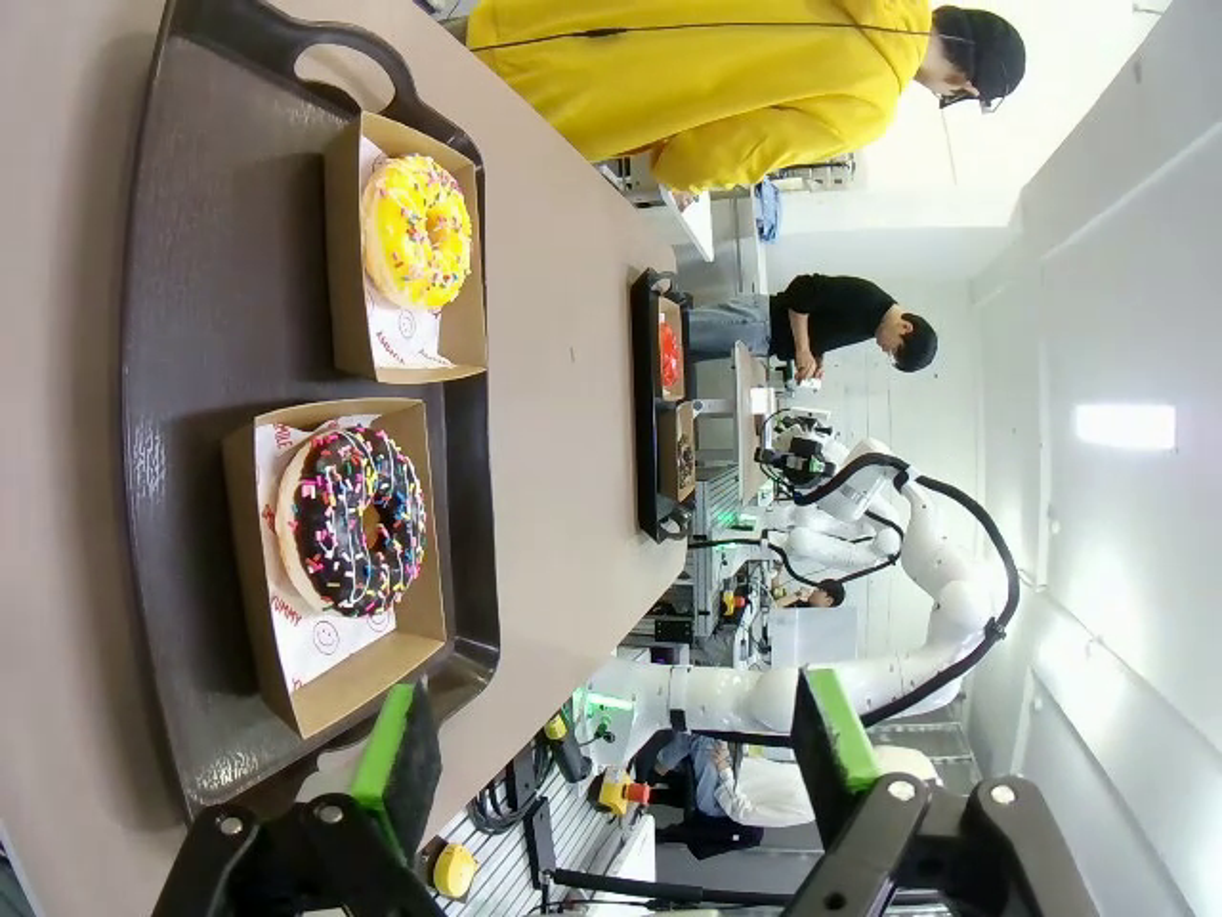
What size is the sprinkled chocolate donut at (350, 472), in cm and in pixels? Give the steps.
Physical size ≈ 8.8 cm
Edge pixels: (351, 428), (351, 616)
Size in the image = 616 − 428 = 188 px
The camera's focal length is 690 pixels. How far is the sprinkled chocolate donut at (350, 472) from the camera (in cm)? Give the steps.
Depth = focal length × physical size / size in the image = 690 × 8.8 / 188 = 32.3 cm
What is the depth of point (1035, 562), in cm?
350.1
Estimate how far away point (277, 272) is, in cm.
30.6
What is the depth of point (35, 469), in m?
0.185
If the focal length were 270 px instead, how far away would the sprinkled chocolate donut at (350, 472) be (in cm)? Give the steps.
Depth = focal length × physical size / size in the image = 270 × 8.8 / 188 = 12.6 cm
